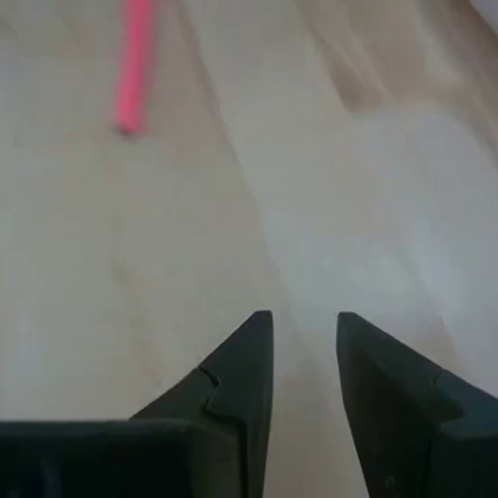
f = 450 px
1. What is the fingertip distance to the pink pen?
a. 0.113 metres
b. 0.203 metres
a
